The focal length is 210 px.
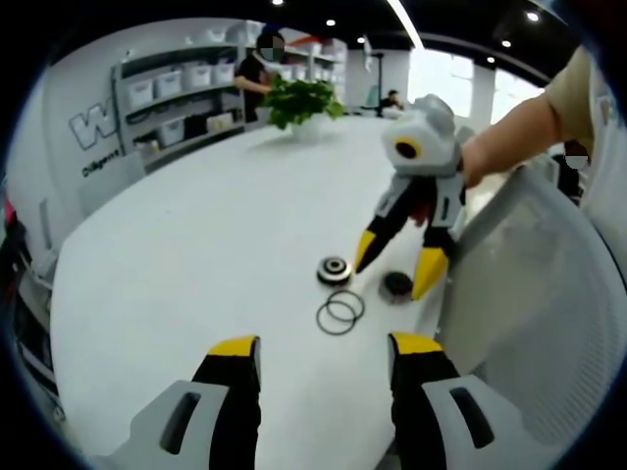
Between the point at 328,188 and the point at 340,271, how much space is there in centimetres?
25.9

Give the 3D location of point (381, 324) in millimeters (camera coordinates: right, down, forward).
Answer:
(74, 99, 207)

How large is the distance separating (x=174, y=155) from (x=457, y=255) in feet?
8.76

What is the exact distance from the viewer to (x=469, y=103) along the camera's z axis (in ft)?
9.77

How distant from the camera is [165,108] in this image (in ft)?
5.25

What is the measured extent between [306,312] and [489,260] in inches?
10.53

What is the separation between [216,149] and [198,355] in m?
0.99

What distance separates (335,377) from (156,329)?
0.763 ft

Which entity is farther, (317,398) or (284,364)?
(284,364)

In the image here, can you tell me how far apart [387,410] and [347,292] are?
147 millimetres

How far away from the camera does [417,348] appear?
78mm

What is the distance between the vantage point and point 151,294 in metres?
0.24

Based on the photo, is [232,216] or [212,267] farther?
[232,216]

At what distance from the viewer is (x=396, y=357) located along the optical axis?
0.08 m

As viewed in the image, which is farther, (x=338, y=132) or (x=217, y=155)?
(x=338, y=132)

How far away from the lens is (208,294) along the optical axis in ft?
0.81

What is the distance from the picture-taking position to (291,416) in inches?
5.29

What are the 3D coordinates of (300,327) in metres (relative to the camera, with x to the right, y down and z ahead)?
(-0.014, 0.100, 0.211)

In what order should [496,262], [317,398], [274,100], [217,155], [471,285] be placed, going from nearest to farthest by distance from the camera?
[317,398]
[496,262]
[471,285]
[274,100]
[217,155]

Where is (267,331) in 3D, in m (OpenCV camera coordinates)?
(-0.051, 0.105, 0.208)

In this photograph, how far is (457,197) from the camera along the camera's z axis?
0.525 feet

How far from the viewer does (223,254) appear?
0.31 m

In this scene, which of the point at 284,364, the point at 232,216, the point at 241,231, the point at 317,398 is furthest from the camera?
the point at 232,216
